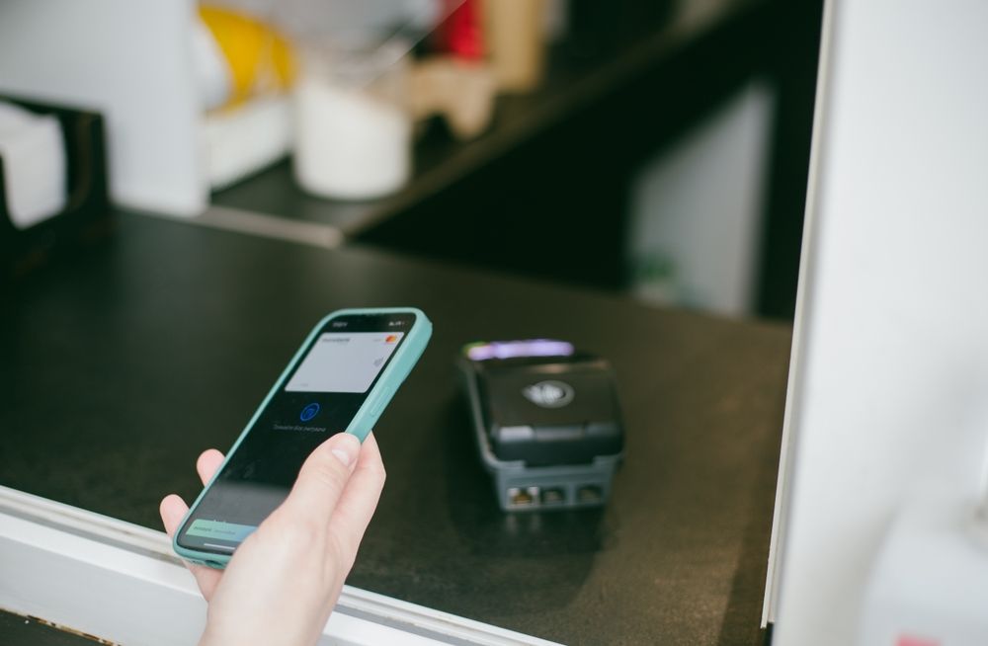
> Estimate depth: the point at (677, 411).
755 millimetres
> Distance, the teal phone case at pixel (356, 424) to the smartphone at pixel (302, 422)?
31 millimetres
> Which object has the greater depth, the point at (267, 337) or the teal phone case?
the point at (267, 337)
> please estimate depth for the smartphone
635 millimetres
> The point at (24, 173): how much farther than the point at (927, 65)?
343 millimetres
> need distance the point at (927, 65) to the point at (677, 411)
275 millimetres
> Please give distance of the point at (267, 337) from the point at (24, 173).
183 millimetres
